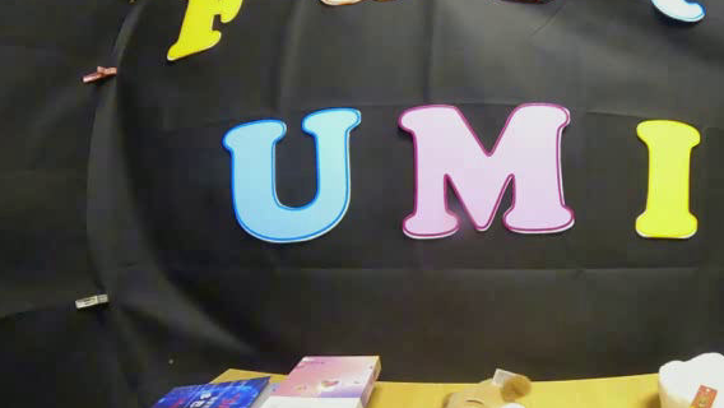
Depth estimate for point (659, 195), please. 74.1 centimeters
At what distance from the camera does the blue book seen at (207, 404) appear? 66.8 centimeters
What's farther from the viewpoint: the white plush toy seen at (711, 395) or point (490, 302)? Point (490, 302)
